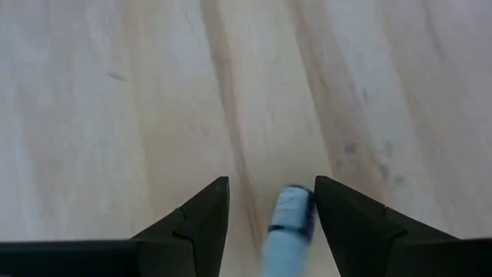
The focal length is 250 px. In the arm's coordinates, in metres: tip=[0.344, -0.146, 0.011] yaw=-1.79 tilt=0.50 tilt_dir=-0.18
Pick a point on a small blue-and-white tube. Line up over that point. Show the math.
Small blue-and-white tube: pixel (288, 223)
Spot straight below the gripper: (269, 183)
Gap right in the image ≈ 0.007 m
Gap up in the image ≈ -0.016 m
Image right, in the arm's axes = (cos(yaw), sin(yaw)) = (cos(-1.79), sin(-1.79)) = (-0.217, -0.976)
Image up, in the arm's axes = (-sin(yaw), cos(yaw)) = (0.976, -0.217)
Move = gap right × image right + gap up × image up = 0.007 × (-0.217, -0.976) + (-0.016) × (0.976, -0.217) = (-0.017, -0.003) m
New position = tip + move = (0.344, -0.146) + (-0.017, -0.003) = (0.327, -0.149) m
Distance to move = √((-0.017)² + (-0.003)²) = 0.017 m
Lined up to begin with (within 0.02 m)? 0.017 < 0.02, so yes
